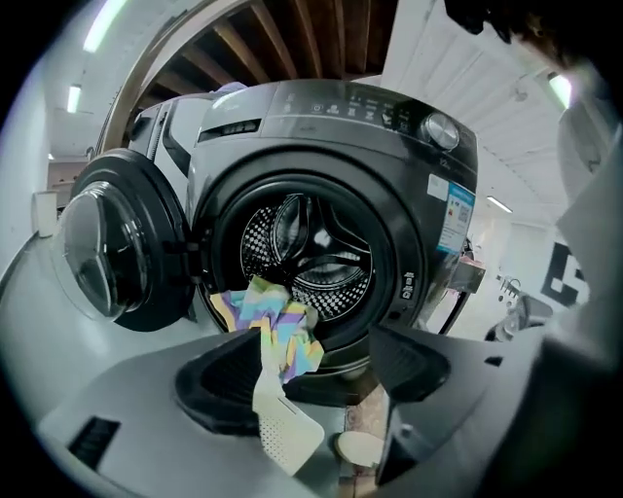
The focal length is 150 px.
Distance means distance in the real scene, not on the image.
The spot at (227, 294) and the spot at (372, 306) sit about 31 cm from each other.
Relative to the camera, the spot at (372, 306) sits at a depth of 26 cm.
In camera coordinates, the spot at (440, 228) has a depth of 19 cm.
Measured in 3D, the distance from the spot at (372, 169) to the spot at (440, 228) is 14 cm.
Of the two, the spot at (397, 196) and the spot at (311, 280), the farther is the spot at (311, 280).
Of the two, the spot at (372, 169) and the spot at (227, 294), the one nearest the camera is the spot at (372, 169).
